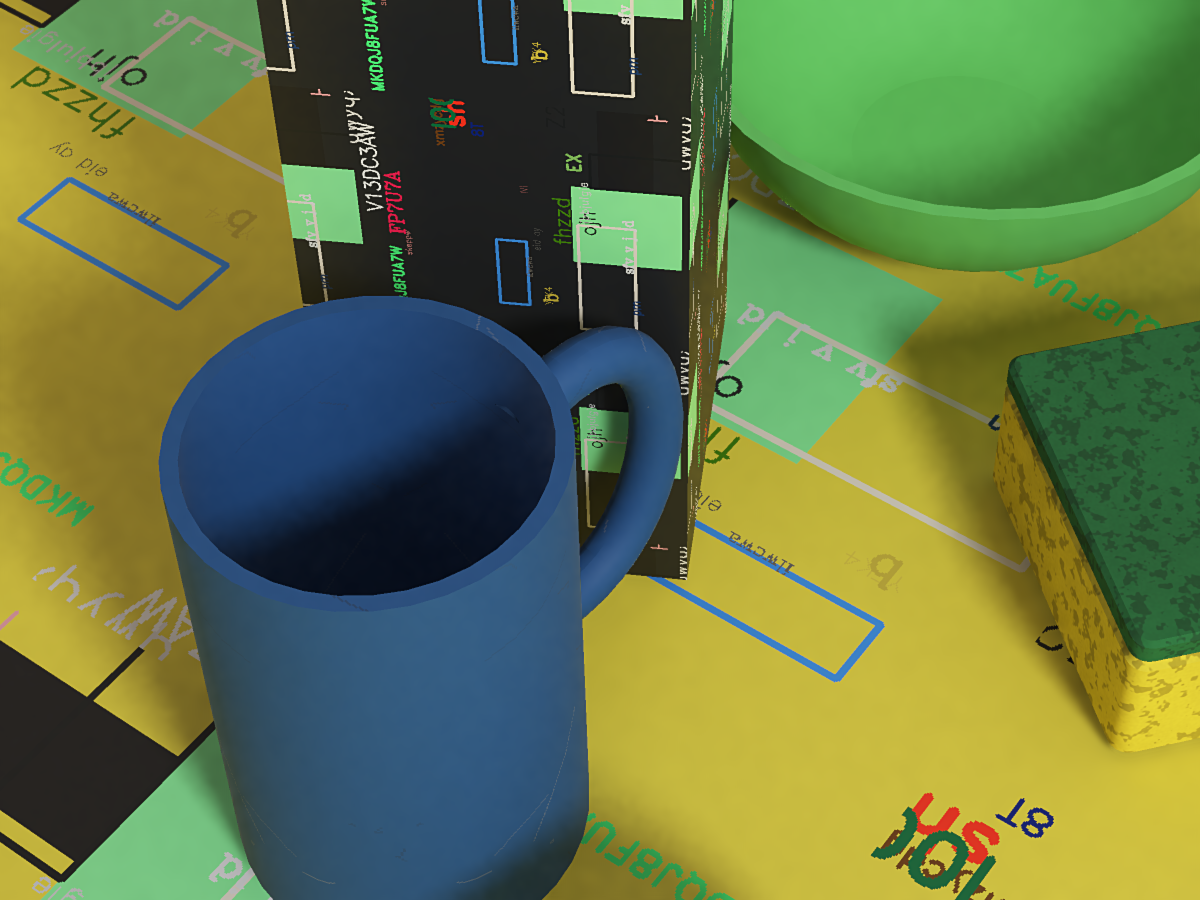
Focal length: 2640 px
[request] What is the distance between the camera and the mug at (390,497)?
[reply] 47.0 centimetres
[request] What's the camera depth reading for point (1113,26)?
[reply] 60.5 centimetres
[request] Tell me how far into the scene the bowl at (971,121) sits, measured from the camera.
[reply] 60.2 centimetres
[request] what depth is point (675,211) at
[reply] 44.5 centimetres
[request] Now find how far the bowl at (971,121) is from the mug at (390,497).
[reply] 19.8 centimetres
[request] Taking depth into account, what's the distance between point (675,211) and point (126,222)?
[reply] 18.9 centimetres
